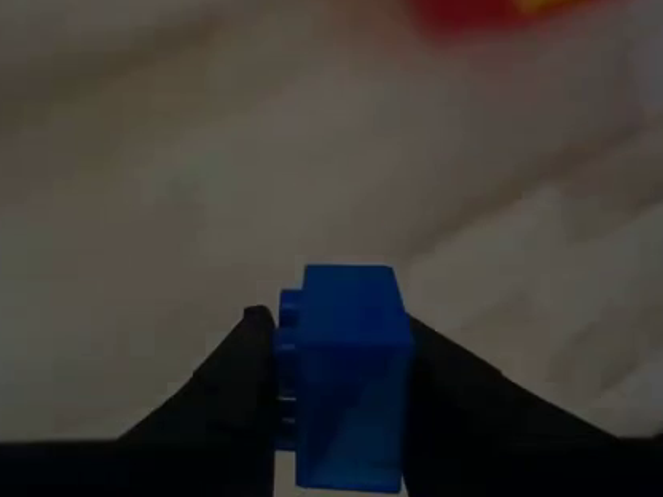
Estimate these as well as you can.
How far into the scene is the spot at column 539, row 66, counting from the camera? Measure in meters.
Approximately 0.279 meters.

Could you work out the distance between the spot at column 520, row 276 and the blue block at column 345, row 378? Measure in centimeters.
It comes to 23.4 centimeters.

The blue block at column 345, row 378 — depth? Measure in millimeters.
Roughly 84 millimeters from the viewpoint.

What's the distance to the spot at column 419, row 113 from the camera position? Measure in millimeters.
Roughly 251 millimeters from the viewpoint.

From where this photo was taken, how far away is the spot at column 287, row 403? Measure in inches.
The spot at column 287, row 403 sits about 3.4 inches away.

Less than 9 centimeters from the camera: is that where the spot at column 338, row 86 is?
No.

